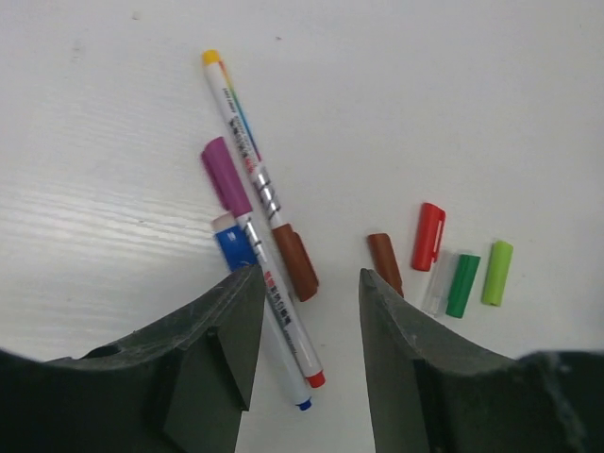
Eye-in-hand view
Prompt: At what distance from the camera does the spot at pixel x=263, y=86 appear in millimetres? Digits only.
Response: 231

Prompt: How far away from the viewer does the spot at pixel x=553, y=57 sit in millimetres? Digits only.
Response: 298

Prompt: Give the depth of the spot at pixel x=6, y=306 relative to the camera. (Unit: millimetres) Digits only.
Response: 187

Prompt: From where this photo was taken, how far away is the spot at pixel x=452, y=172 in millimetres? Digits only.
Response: 263

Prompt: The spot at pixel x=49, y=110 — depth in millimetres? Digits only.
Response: 199

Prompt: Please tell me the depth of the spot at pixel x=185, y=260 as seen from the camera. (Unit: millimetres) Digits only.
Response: 210

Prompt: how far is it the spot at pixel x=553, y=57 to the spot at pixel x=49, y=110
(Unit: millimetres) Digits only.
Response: 333

